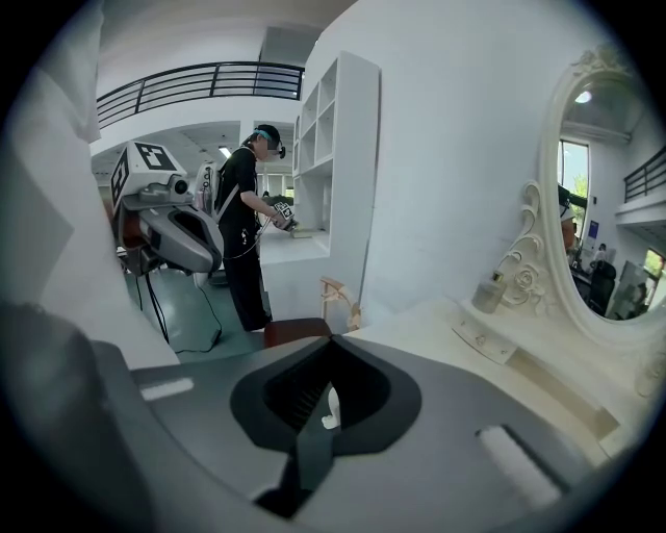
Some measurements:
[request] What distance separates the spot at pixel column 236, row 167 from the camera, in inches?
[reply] 32.0 inches
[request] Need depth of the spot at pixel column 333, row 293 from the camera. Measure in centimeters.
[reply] 78.7 centimeters
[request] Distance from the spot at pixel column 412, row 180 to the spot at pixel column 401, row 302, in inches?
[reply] 24.3 inches
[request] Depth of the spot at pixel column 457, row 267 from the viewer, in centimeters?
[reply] 50.8 centimeters
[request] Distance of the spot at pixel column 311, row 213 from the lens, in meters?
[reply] 1.615 meters
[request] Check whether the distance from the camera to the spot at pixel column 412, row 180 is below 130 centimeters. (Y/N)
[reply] Y
